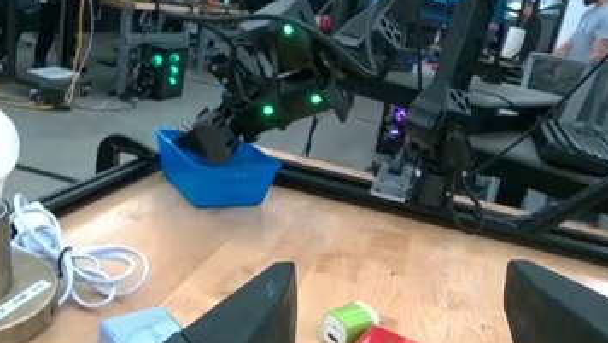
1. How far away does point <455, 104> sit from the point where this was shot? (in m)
It's 0.714 metres away.
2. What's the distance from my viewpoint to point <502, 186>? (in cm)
I'd estimate 113.0 centimetres.
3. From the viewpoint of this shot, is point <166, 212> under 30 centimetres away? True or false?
False.
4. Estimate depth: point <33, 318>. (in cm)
It's about 38.2 centimetres away.
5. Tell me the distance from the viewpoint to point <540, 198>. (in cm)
Somewhere near 112.0 centimetres.
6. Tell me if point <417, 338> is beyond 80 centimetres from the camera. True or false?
False.
